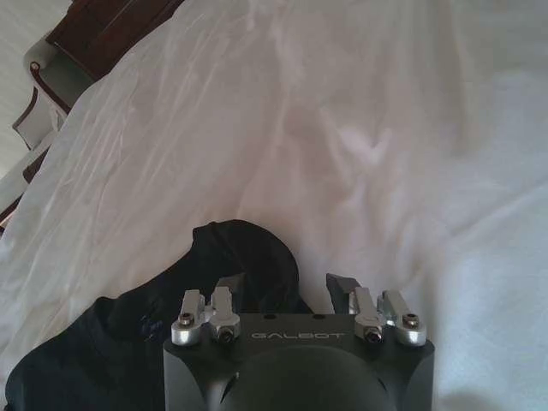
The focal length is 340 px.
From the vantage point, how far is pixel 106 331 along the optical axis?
36.3cm

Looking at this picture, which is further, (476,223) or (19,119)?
(19,119)

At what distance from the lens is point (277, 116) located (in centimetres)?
40.4

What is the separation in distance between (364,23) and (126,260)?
0.406 meters

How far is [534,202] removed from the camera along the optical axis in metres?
0.177

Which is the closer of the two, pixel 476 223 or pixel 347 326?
pixel 347 326

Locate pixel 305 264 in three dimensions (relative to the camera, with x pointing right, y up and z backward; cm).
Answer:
(2.8, -4.4, -26.8)

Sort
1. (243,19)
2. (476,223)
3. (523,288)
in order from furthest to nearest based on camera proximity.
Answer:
1. (243,19)
2. (476,223)
3. (523,288)

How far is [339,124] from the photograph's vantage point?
0.323 metres

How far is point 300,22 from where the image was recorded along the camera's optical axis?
490 mm

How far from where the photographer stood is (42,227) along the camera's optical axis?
0.730m

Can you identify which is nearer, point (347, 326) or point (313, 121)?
point (347, 326)

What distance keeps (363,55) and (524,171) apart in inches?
8.85

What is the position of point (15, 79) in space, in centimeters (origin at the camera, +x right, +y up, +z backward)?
(-236.7, 120.5, -308.8)

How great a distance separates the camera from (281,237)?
0.980 ft

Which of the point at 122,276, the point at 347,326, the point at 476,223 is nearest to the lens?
the point at 347,326

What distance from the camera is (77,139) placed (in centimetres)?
101.4

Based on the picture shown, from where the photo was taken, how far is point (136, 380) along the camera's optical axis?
1.012ft

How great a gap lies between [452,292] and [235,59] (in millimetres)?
513

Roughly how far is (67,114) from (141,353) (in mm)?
2867

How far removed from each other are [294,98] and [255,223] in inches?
6.72

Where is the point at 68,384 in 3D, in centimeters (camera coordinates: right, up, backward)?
(-21.2, -18.5, -35.0)

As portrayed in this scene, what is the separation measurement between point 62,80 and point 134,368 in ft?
9.947
